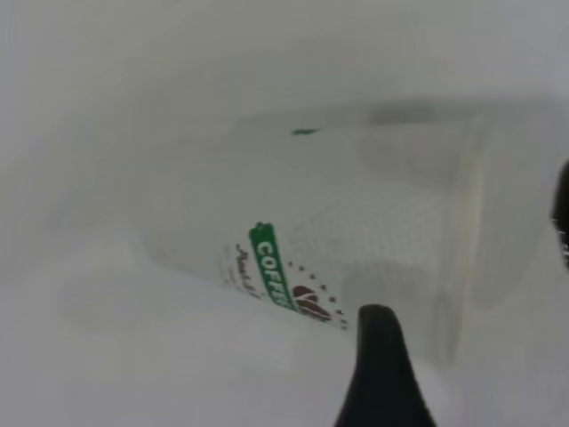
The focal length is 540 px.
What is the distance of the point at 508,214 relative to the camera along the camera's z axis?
0.24 meters

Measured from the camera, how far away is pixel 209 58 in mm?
275

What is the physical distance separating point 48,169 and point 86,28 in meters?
0.08

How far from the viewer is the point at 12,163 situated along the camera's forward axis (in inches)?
12.11

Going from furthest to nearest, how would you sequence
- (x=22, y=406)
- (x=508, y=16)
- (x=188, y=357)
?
(x=22, y=406) > (x=188, y=357) > (x=508, y=16)

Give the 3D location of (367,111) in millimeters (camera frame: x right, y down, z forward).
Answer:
(36, -51, 256)

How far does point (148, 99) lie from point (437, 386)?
202mm

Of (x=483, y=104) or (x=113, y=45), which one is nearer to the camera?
(x=483, y=104)

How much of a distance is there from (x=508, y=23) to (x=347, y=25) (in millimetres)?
70

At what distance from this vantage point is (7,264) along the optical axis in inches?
12.24

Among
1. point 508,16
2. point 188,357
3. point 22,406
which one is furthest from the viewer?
point 22,406

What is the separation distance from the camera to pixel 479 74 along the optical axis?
24.0 cm

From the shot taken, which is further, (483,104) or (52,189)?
(52,189)

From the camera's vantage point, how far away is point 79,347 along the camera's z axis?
0.989ft

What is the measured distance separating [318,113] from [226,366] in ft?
0.45

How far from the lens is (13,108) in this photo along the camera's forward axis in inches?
12.03

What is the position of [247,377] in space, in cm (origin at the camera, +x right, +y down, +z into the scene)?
(-2.2, 8.0, 27.7)

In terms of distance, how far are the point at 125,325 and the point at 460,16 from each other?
0.22 m

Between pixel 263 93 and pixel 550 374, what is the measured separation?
0.602 ft

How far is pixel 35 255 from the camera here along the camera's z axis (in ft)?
1.00

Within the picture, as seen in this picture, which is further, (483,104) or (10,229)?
(10,229)

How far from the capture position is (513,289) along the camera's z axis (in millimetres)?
244

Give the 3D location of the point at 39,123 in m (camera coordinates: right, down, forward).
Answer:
(-0.138, -0.053, 0.302)
